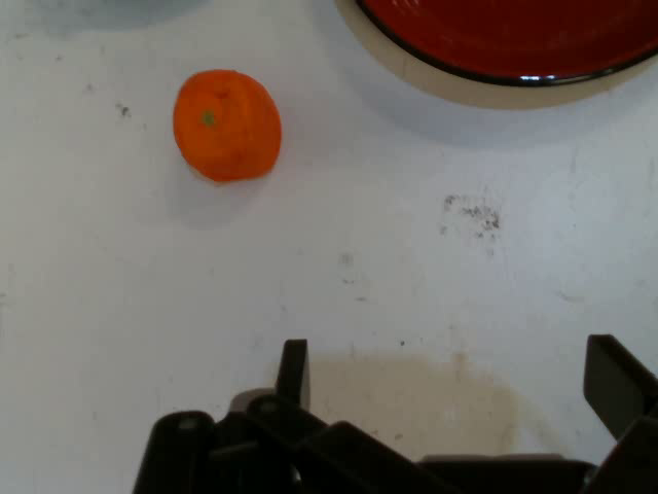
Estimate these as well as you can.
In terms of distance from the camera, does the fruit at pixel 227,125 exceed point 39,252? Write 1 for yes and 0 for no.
0
